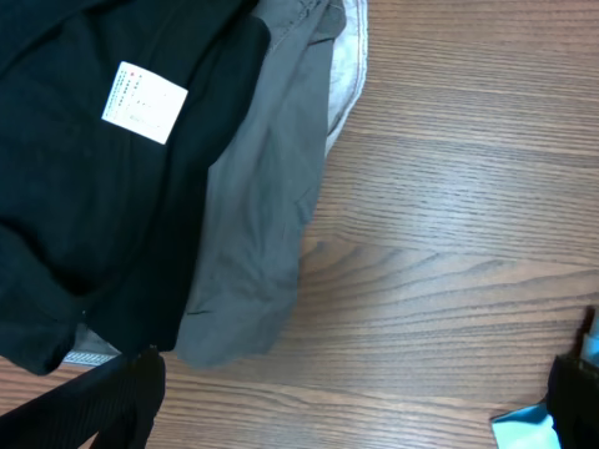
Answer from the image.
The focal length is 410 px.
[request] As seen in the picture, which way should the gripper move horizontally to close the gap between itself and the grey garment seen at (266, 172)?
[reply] Left
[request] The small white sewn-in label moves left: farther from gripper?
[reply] Yes
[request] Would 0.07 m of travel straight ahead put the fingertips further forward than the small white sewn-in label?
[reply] No
